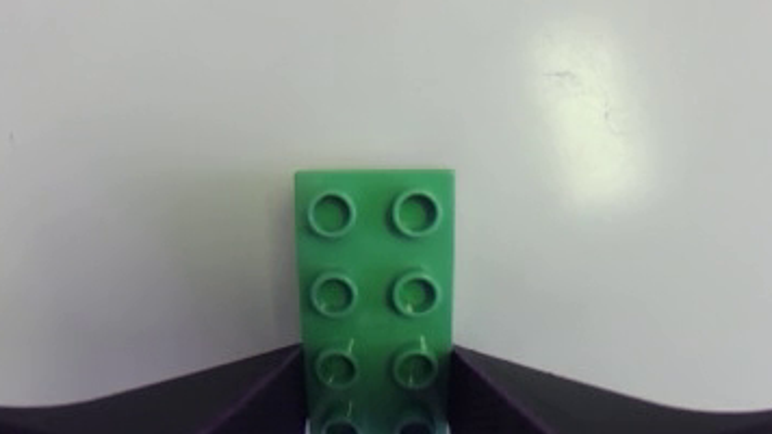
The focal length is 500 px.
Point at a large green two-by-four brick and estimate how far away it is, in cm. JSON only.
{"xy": [378, 298], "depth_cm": 10.6}
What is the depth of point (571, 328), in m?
0.121
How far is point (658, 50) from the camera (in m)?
0.115
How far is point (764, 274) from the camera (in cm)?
11.6
